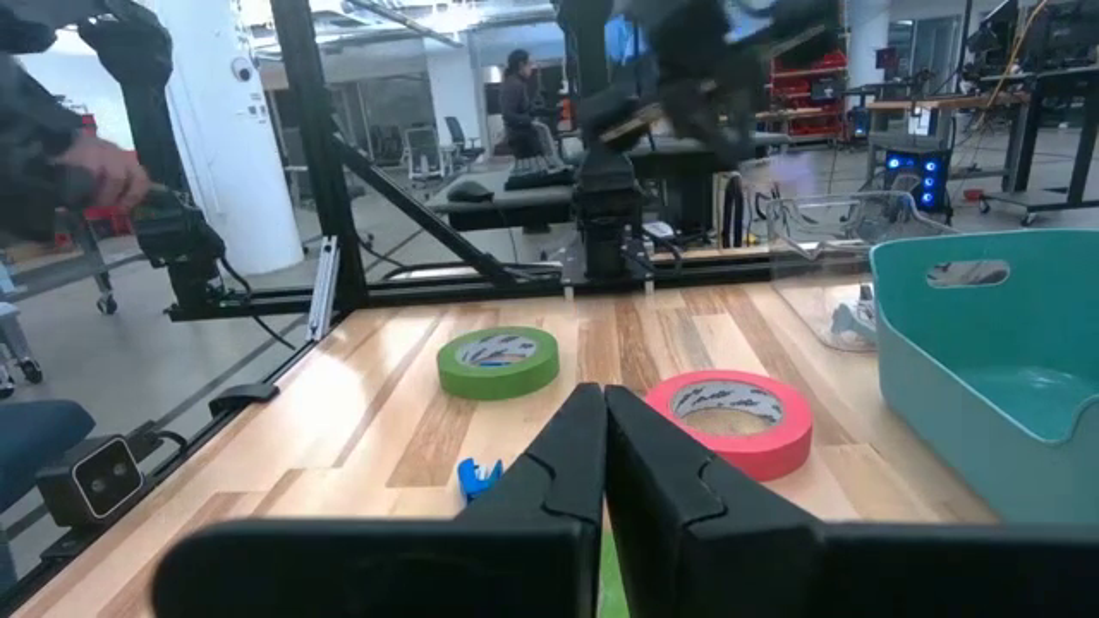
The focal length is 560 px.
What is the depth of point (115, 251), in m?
3.78
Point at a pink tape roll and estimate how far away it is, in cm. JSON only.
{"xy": [768, 454], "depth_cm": 36.0}
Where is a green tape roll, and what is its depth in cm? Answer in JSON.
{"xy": [498, 363], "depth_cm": 52.6}
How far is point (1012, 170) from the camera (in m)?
3.59
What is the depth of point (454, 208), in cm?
115.0
